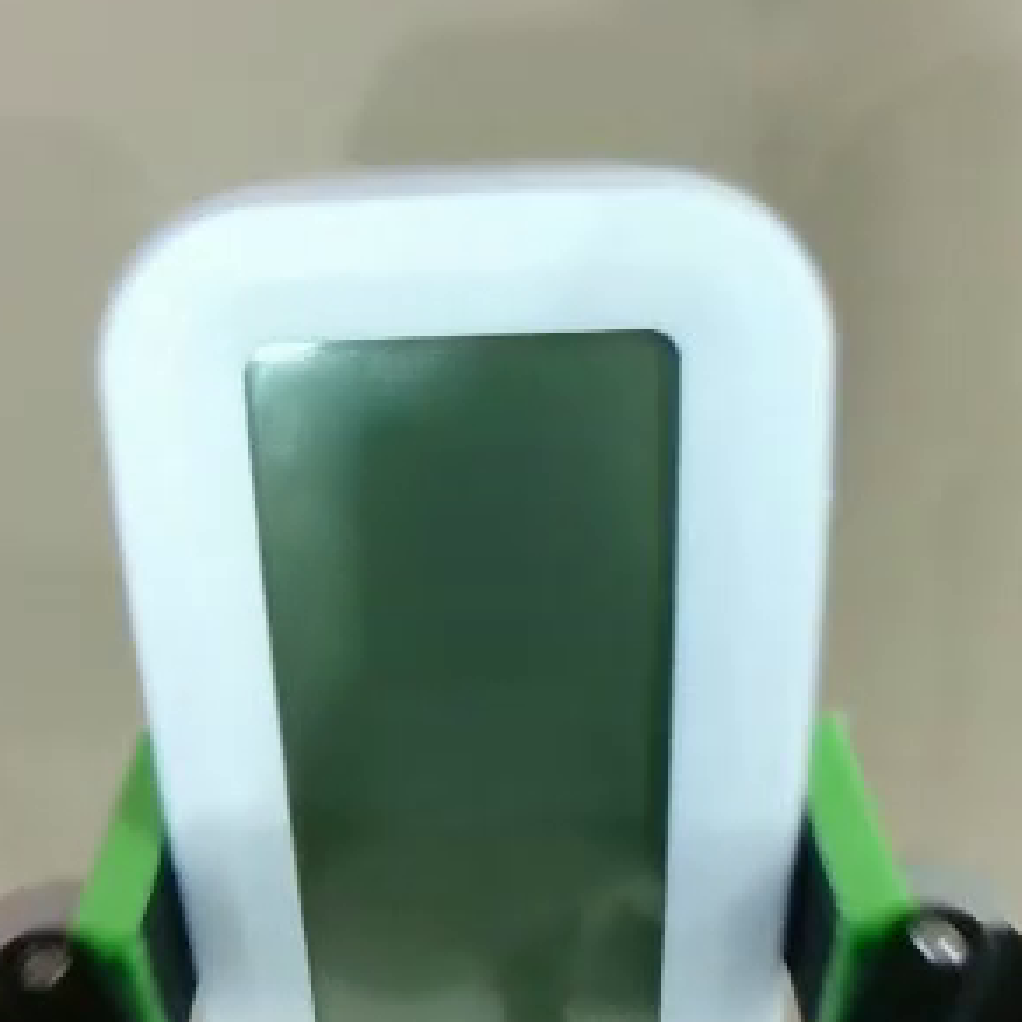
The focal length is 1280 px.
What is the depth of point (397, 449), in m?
0.107
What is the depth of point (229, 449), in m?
0.106
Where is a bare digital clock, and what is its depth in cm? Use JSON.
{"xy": [467, 638], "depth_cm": 11.1}
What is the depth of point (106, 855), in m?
0.114
